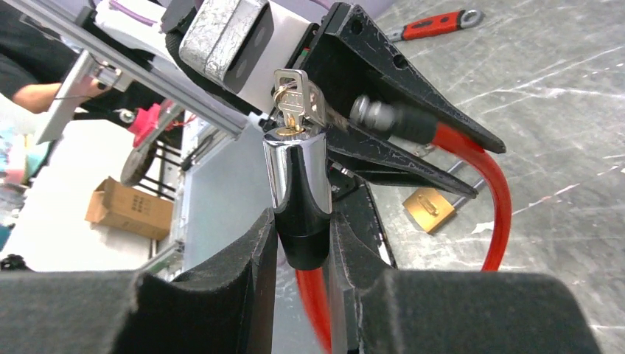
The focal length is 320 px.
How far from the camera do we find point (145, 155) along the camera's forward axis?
1.757 m

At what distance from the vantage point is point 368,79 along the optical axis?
185 mm

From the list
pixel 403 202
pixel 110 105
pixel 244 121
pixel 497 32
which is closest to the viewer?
pixel 403 202

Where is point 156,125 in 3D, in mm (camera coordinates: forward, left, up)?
(1285, 653, 201)

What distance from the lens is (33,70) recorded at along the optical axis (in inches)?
46.58

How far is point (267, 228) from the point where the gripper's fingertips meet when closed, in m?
0.038

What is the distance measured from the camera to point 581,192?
1.050ft

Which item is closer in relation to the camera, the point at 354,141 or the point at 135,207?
the point at 354,141

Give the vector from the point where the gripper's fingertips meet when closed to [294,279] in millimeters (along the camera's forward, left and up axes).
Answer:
(364, 33, -148)

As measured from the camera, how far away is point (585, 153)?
33.2 cm

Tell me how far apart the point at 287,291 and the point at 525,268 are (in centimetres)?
33.4

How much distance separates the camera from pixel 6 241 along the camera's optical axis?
208.2 cm

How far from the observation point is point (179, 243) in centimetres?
78.7

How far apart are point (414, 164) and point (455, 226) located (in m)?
0.233

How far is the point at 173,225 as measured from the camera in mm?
878

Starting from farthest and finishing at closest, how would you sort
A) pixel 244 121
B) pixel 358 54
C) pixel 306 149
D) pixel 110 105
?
pixel 110 105 → pixel 244 121 → pixel 358 54 → pixel 306 149

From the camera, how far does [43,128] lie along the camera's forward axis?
2.499ft

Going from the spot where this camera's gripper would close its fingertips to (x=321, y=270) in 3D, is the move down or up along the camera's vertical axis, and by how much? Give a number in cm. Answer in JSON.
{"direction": "down", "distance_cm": 2.5}

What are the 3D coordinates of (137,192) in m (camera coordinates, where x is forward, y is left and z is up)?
(2.701, 1.537, -0.141)

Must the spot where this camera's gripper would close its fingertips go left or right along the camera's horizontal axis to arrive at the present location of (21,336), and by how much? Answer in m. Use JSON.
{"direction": "left", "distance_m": 0.022}

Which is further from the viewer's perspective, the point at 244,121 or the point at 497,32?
the point at 244,121

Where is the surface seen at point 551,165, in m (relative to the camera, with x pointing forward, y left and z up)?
(0.347, -0.256, 0.011)

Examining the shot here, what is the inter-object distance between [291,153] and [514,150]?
0.361m

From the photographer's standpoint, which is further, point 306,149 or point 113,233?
point 113,233

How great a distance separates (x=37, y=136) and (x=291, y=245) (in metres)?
0.924

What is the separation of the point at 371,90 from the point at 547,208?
0.882 feet

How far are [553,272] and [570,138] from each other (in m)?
0.149
